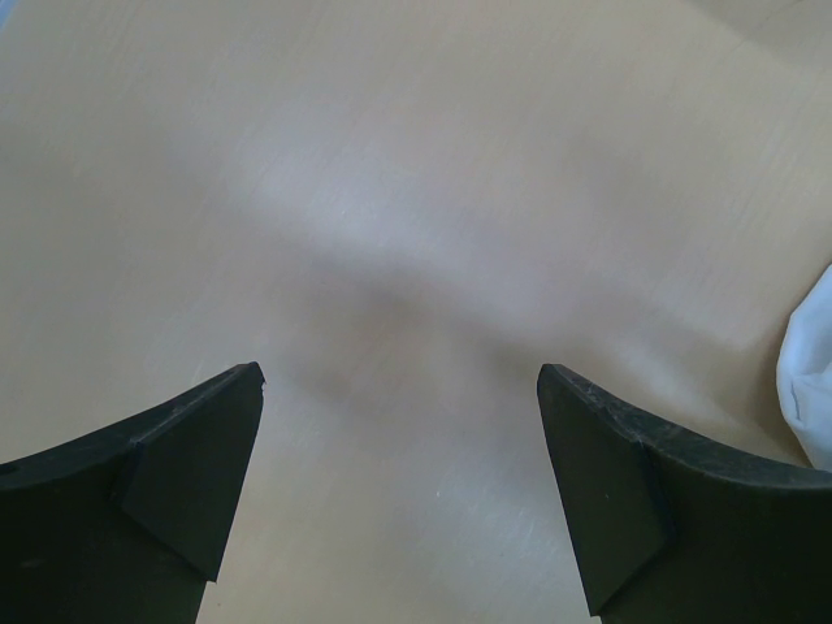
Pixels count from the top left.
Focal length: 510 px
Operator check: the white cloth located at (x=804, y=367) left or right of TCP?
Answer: Right.
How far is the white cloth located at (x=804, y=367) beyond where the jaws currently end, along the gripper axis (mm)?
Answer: ~51 mm.
